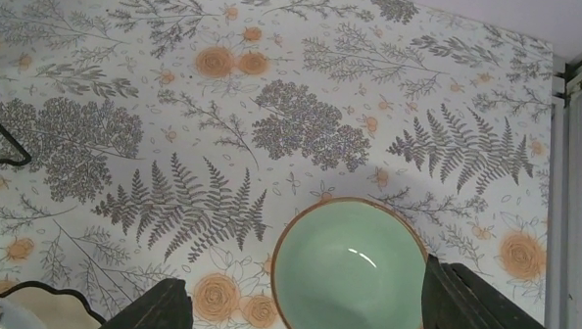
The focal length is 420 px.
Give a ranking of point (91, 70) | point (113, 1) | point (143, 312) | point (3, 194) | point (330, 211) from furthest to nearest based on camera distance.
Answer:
point (113, 1) > point (91, 70) > point (3, 194) > point (330, 211) > point (143, 312)

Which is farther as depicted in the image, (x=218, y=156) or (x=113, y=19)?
(x=113, y=19)

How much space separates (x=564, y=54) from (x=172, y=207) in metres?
0.496

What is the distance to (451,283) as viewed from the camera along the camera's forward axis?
0.270 feet

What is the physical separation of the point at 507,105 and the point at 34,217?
490 mm

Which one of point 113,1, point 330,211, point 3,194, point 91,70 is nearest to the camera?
point 330,211

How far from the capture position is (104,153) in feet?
1.320

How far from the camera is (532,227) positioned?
1.361 ft

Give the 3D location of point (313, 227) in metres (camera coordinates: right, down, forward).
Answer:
(0.017, 0.050, 0.334)

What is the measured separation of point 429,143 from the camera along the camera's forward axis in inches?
17.21

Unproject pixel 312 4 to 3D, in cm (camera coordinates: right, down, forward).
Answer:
(2.5, -18.8, 48.8)

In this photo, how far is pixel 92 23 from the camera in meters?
0.452

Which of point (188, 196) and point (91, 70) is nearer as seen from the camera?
point (188, 196)

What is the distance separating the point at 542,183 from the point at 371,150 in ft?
0.599

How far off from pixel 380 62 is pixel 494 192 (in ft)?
0.601

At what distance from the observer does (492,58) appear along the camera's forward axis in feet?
1.586

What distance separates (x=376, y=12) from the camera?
49.2cm

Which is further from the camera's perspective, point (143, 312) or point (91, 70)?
point (91, 70)

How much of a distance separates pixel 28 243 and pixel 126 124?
0.135 m

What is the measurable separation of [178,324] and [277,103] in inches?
14.35

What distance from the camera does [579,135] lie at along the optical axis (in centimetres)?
47.7

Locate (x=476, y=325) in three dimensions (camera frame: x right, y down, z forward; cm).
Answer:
(3.1, 2.7, 6.9)

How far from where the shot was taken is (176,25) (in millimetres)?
460
